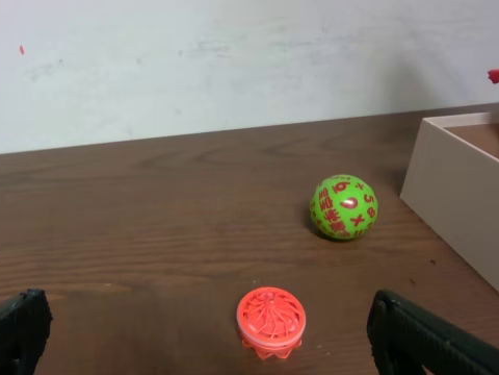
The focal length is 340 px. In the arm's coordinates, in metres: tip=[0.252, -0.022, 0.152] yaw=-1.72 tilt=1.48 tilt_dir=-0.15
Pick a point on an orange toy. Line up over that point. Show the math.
Orange toy: at (270, 311)
Where the gripper would land: below the picture
Error right in the picture: about 0.046 m
Error up in the picture: about 0.108 m
Picture right, in the arm's axes = (cos(yaw), sin(yaw)) = (cos(-1.72), sin(-1.72)) = (-0.149, -0.989)
Picture up, in the arm's axes = (-sin(yaw), cos(yaw)) = (0.989, -0.149)
Move = error right * picture right + error up * picture up = 0.046 * (-0.149, -0.989) + 0.108 * (0.989, -0.149) = (0.100, -0.062) m
Goal = tip + move = (0.252, -0.022) + (0.100, -0.062) = (0.352, -0.084) m
Length of the move = sqrt(0.100^2 + (-0.062)^2) = 0.118 m
Already lined up (within 0.02 m)? 0.118 >= 0.02, so no
